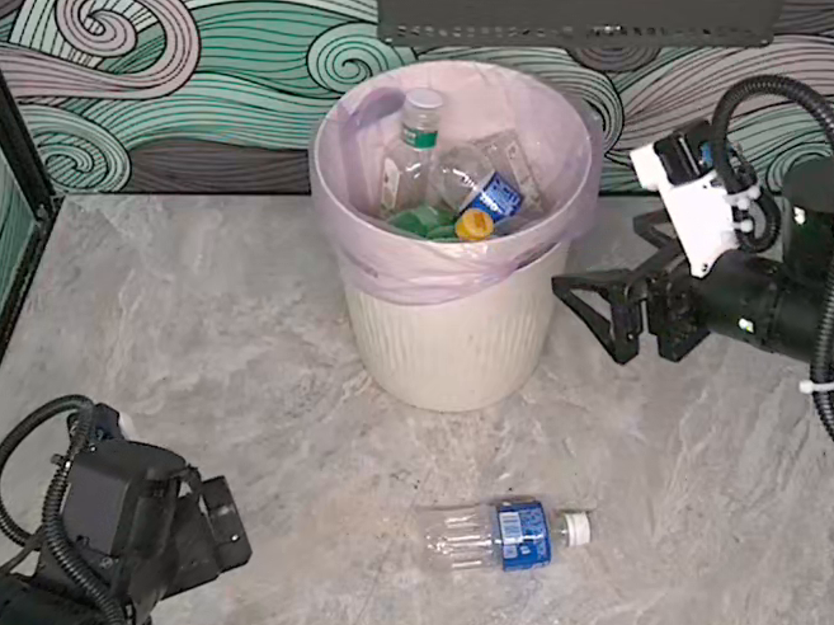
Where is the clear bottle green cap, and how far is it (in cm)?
(415, 183), 97.1 cm
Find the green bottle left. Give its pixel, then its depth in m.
(429, 222), 0.921 m
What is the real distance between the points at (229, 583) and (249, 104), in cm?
59.0
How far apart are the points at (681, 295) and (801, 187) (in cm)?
11.1
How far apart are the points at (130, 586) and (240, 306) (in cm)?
58.5
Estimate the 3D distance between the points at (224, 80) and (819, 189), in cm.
81.7
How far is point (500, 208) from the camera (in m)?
0.91
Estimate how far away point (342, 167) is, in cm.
94.3
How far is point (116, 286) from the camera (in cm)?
114.3
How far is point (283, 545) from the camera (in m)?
0.93
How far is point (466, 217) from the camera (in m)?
0.80
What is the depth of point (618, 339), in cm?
60.2
